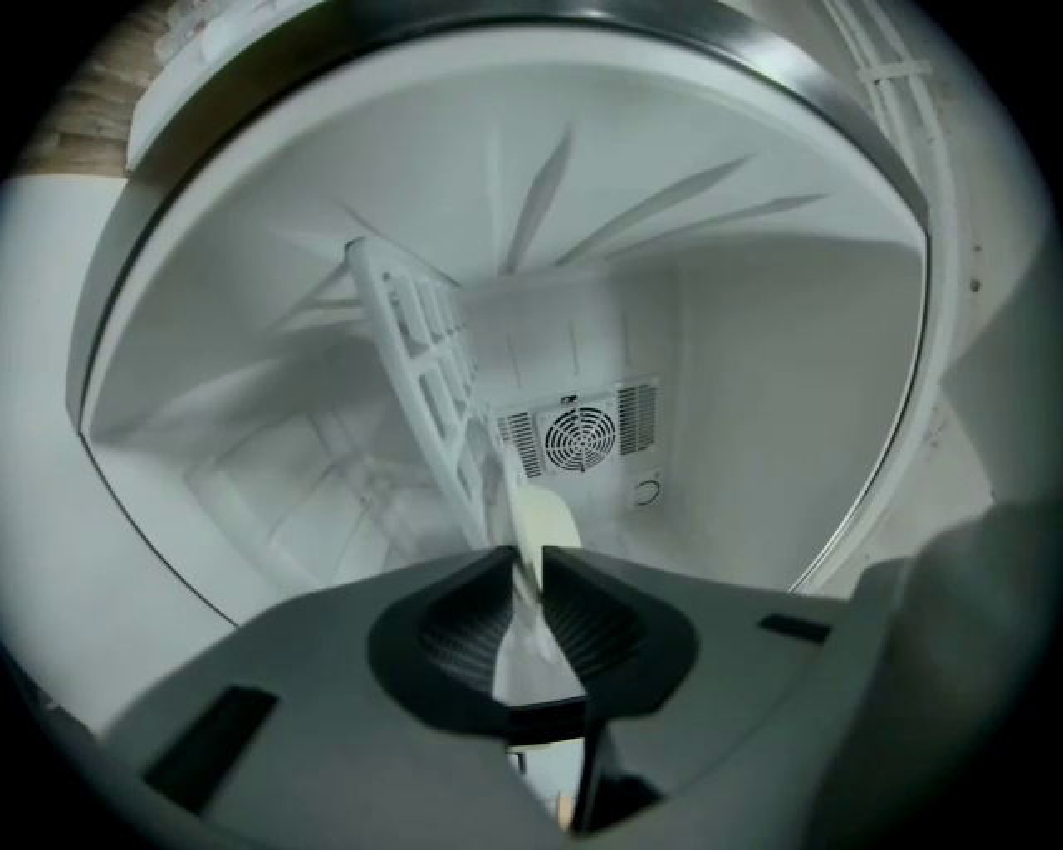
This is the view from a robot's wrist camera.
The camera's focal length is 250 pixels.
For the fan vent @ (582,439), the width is 81mm.
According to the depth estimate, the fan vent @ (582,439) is 267mm from the camera.
